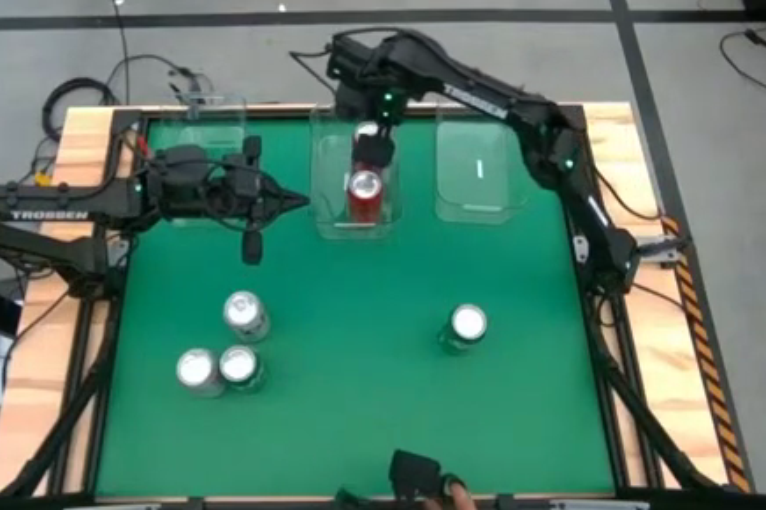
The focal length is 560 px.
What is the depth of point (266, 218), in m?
0.81
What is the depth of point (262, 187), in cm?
82.9
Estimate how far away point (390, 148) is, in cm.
90.3
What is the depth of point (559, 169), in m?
0.76
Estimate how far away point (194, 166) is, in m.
0.73
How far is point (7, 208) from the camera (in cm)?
69.5
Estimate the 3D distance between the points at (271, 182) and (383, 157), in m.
0.19
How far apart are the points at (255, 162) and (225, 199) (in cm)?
9.4
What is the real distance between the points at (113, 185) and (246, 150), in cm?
19.2
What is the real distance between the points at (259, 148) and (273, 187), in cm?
6.2
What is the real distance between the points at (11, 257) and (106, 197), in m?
0.19
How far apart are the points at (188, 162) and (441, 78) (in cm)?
35.1
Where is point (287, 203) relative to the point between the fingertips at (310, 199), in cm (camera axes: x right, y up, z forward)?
-3.3, -0.5, -2.1
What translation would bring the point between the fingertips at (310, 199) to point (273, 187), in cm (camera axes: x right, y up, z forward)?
-5.3, 1.8, -2.6
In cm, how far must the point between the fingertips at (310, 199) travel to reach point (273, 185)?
6.2
